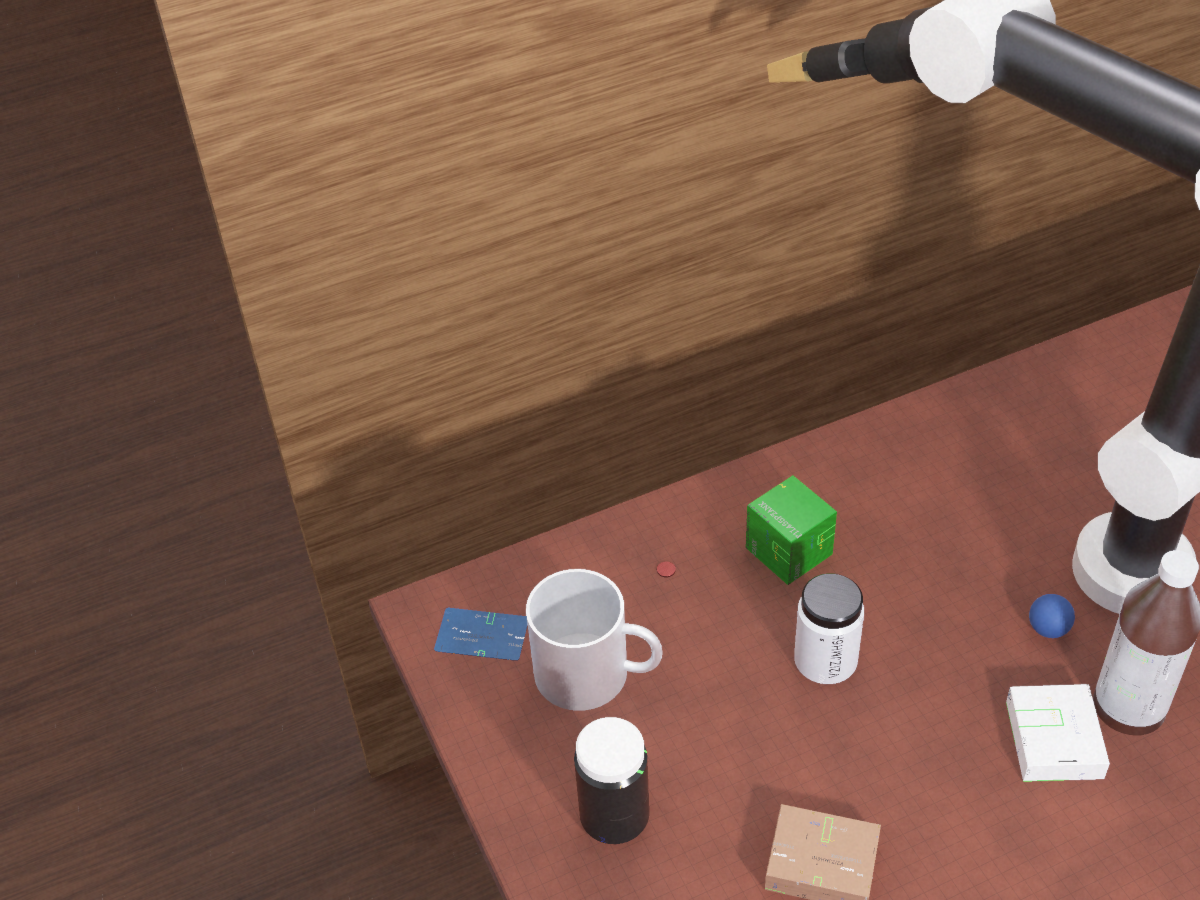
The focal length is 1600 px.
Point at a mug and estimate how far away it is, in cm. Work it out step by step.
Position in the image: (579, 621)
Opposite edges: (539, 584), (618, 692)
Size in the image = √((618 - 539)² + (692 - 584)²) = 134 px
Real size ≈ 12.8 cm
Depth = focal length × real size / size in the image = 1600 × 12.8 / 134 = 152.8 cm
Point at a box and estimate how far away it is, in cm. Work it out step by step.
Position in the image: (790, 529)
Opposite edges: (757, 499), (824, 559)
Size in the image = √((824 - 757)² + (559 - 499)²) = 90 px
Real size ≈ 9.5 cm
Depth = focal length × real size / size in the image = 1600 × 9.5 / 90 = 168.9 cm
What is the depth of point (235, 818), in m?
2.37
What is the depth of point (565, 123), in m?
1.73
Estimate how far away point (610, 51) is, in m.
1.69
